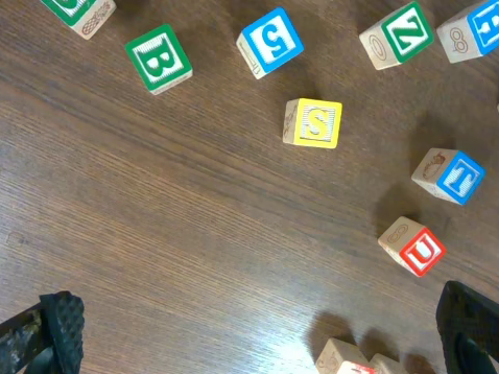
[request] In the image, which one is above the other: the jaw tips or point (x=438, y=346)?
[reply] The jaw tips.
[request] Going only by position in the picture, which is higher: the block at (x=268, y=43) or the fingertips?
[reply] The block at (x=268, y=43).
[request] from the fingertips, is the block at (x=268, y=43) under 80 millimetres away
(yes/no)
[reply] No.
